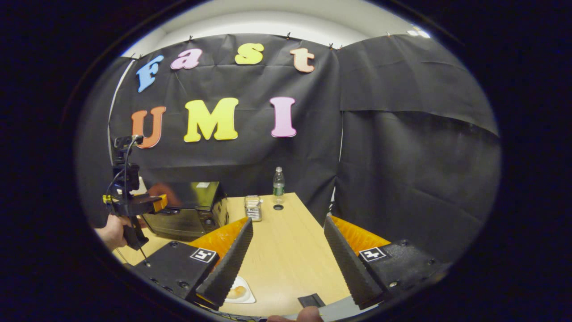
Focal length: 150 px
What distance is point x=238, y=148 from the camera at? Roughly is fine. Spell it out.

Thirty-four inches.

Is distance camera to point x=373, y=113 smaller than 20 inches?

No.

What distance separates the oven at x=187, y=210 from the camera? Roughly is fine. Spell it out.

Fourteen inches.

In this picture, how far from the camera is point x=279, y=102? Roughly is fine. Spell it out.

Thirty-four inches.

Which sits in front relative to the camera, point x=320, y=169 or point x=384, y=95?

Point x=384, y=95.

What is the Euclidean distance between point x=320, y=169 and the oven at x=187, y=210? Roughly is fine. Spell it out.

Thirty-seven inches.

